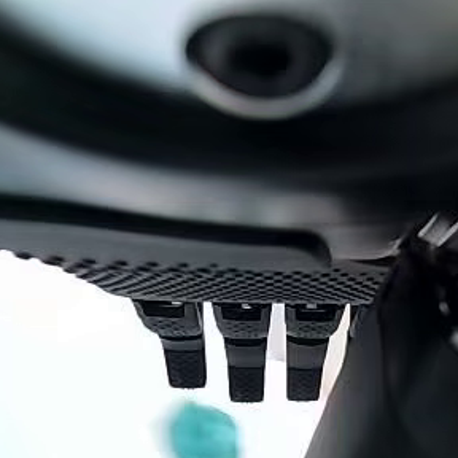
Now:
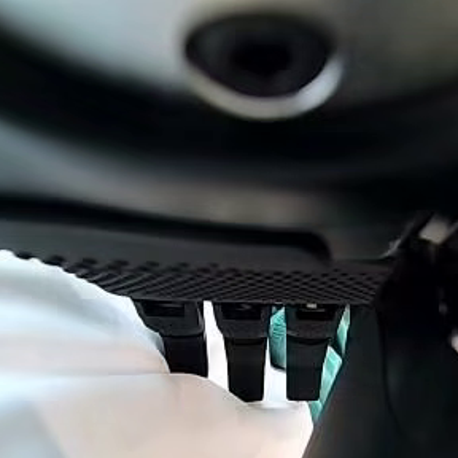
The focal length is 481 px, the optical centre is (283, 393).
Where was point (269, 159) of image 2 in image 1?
on the gripper
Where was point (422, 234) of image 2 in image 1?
on the gripper
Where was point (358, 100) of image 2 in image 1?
on the gripper
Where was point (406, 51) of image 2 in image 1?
on the gripper
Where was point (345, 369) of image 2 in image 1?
on the gripper
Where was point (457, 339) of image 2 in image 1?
on the gripper
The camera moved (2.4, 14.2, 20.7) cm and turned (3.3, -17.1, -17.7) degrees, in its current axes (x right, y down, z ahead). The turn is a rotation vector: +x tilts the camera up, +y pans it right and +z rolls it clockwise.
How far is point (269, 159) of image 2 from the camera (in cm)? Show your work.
Same point in image 1: it moves with the camera, so can't triangulate
Depth ≈ 5.3 cm
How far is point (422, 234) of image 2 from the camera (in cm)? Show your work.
Same point in image 1: it moves with the camera, so can't triangulate
Depth ≈ 6.0 cm
